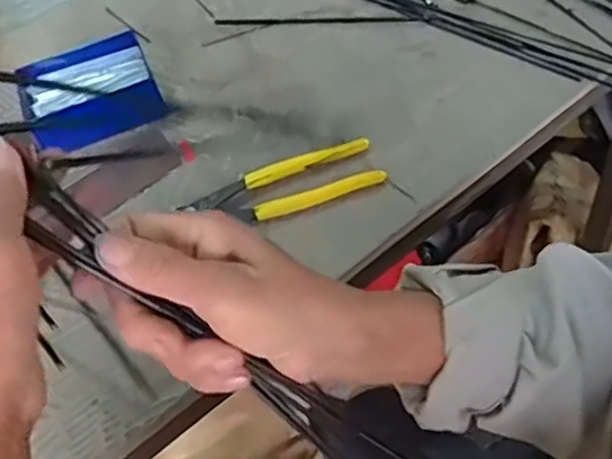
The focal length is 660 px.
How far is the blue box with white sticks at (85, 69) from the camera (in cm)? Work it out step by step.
Opposite edges: (24, 116), (152, 73)
Actual span: about 11.8 cm
Apparent span = sqrt((152 - 24)^2 + (116 - 73)^2) = 135 px
Distance from the camera = focal length * actual span / apparent span = 660 * 11.8 / 135 = 57.7 cm
